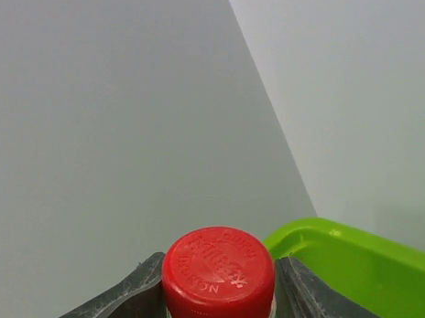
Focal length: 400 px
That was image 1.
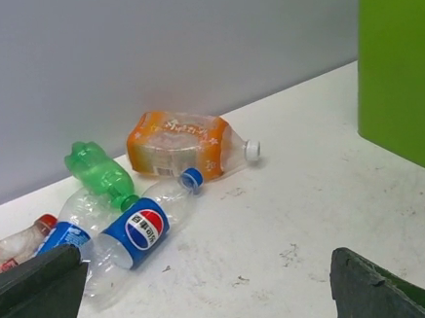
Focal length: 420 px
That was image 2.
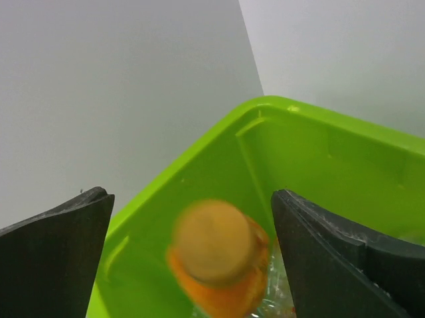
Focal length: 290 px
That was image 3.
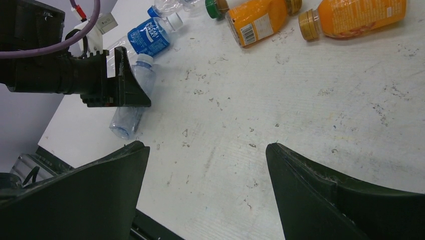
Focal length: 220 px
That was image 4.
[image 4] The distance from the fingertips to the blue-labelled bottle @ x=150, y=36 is 379 millimeters.
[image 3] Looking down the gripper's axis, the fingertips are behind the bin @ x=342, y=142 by 117 millimeters.
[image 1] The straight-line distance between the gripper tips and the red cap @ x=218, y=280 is 41 millimeters.
